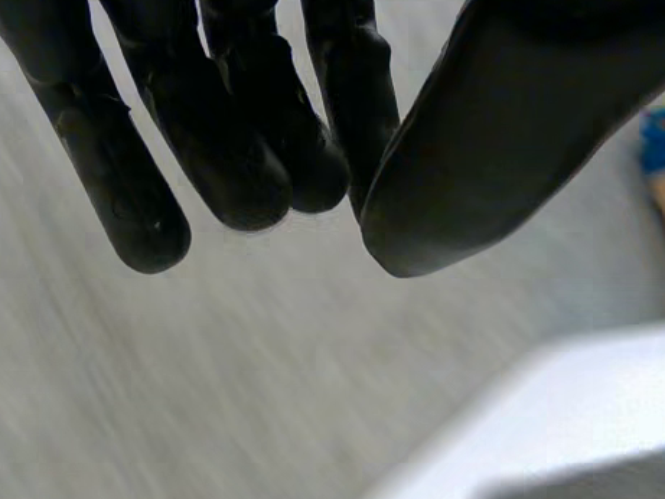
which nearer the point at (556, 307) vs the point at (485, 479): The point at (485, 479).
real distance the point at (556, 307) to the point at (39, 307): 81.1cm.
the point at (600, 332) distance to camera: 104.5cm.
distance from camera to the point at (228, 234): 67.9cm.
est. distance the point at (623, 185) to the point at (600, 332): 38.0cm.
